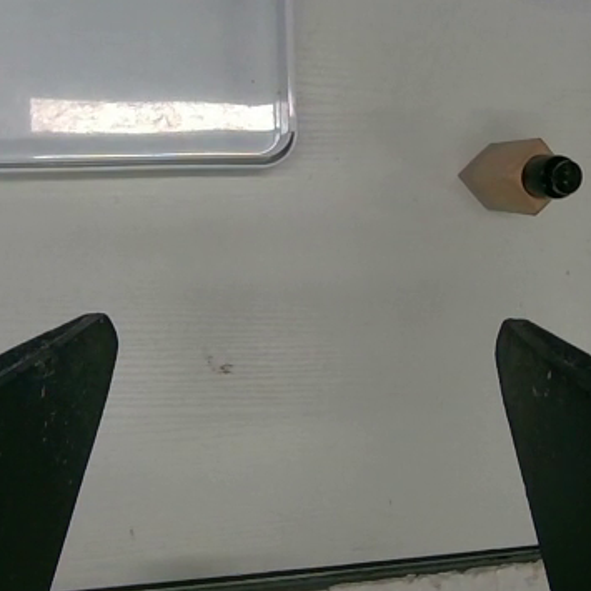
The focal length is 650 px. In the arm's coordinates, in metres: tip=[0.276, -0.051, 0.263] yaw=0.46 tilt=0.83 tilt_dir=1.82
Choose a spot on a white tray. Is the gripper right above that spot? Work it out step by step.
White tray: at (54, 152)
Where the gripper would land: (231, 250)
Gap right in the picture ≈ -0.098 m
Gap up in the picture ≈ 0.056 m
Picture right, in the arm's axes = (cos(yaw), sin(yaw)) = (cos(0.46), sin(0.46)) = (0.896, 0.444)
Picture up, in the arm's axes = (-sin(yaw), cos(yaw)) = (-0.444, 0.896)
Move = gap right × picture right + gap up × picture up = -0.098 × (0.896, 0.444) + 0.056 × (-0.444, 0.896) = (-0.113, 0.007) m
Goal = tip + move = (0.276, -0.051) + (-0.113, 0.007) = (0.163, -0.044) m
Distance to move = √((-0.113)² + 0.007²) = 0.113 m
Lined up (within 0.02 m)? 0.113 ≥ 0.02, so no
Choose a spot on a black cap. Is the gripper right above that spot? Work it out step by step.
Black cap: at (561, 177)
Where the gripper would land: (231, 250)
Gap right in the picture ≈ 0.157 m
Gap up in the picture ≈ 0.042 m
Picture right, in the arm's axes = (cos(yaw), sin(yaw)) = (cos(0.46), sin(0.46)) = (0.896, 0.444)
Picture up, in the arm's axes = (-sin(yaw), cos(yaw)) = (-0.444, 0.896)
Move = gap right × picture right + gap up × picture up = 0.157 × (0.896, 0.444) + 0.042 × (-0.444, 0.896) = (0.122, 0.107) m
Goal = tip + move = (0.276, -0.051) + (0.122, 0.107) = (0.398, 0.056) m
Distance to move = √(0.122² + 0.107²) = 0.162 m
Lined up (within 0.02 m)? 0.162 ≥ 0.02, so no
